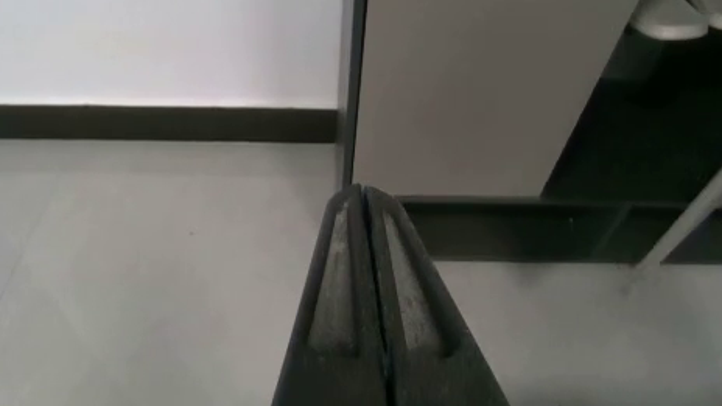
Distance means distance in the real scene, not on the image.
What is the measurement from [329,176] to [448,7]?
0.384 m

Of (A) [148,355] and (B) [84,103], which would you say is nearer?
(A) [148,355]

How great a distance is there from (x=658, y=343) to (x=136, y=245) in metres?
0.650

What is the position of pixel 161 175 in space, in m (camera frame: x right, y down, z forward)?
(-0.287, -0.040, 0.711)

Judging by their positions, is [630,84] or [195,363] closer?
[195,363]

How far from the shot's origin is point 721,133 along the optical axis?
23.40 inches

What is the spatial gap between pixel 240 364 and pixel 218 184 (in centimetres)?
27.7

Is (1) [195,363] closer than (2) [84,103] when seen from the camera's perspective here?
Yes

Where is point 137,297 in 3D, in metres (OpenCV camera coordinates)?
(-0.264, 0.112, 0.578)

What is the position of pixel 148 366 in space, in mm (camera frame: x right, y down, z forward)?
(-229, 176, 523)

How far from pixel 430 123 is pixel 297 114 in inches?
12.45

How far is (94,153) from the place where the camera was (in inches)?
28.68

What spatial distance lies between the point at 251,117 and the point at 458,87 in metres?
0.383

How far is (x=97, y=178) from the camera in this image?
0.696 metres

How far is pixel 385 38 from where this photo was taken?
15.96 inches

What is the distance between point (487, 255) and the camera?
66.6 cm

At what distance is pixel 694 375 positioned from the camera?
596 mm

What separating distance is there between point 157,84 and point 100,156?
14.3 centimetres

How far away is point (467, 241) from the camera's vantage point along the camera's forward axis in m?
0.671

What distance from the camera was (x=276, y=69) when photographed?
2.286 feet

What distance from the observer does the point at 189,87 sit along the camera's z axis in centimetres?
70.4
